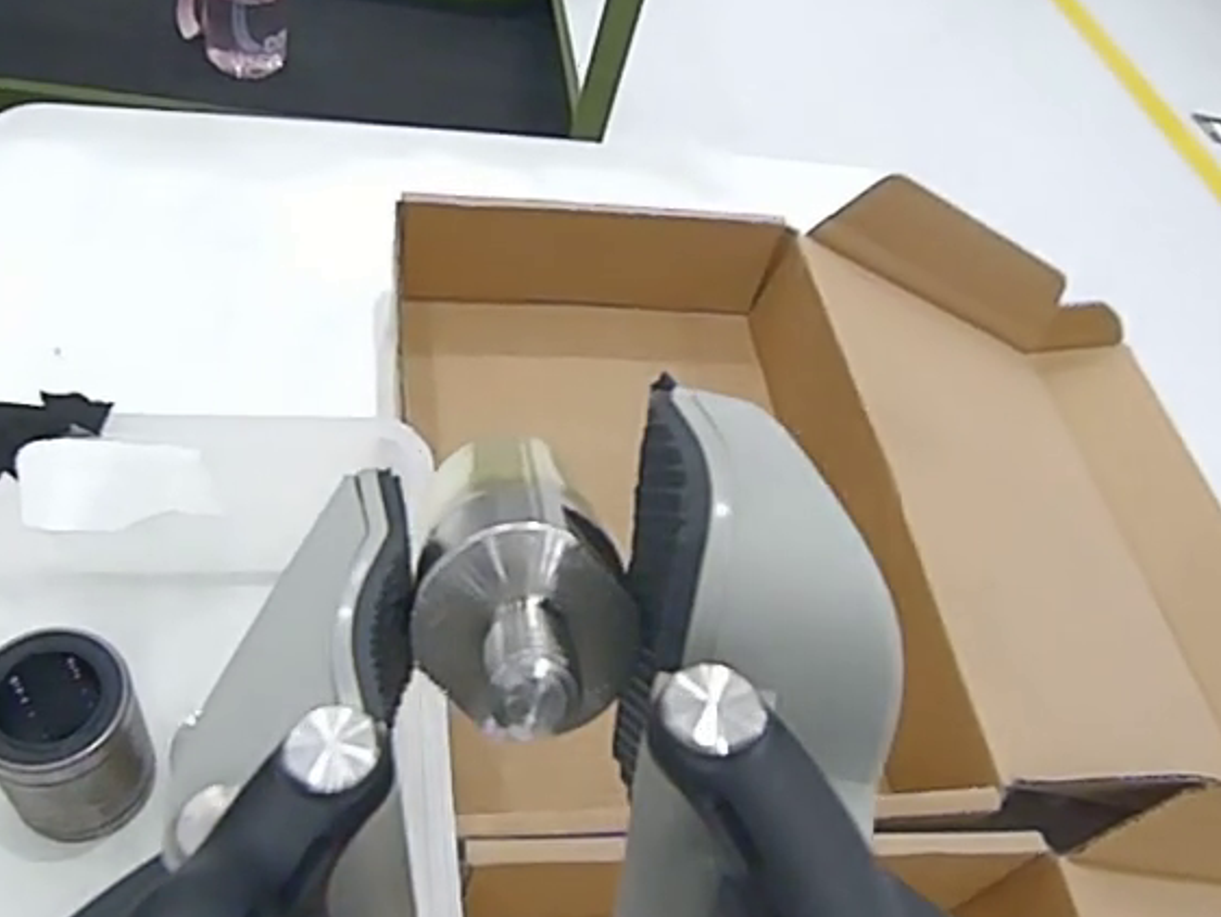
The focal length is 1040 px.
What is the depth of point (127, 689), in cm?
34.5
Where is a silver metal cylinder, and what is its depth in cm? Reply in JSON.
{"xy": [87, 755], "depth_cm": 33.2}
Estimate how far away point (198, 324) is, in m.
0.537
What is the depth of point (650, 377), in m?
0.562
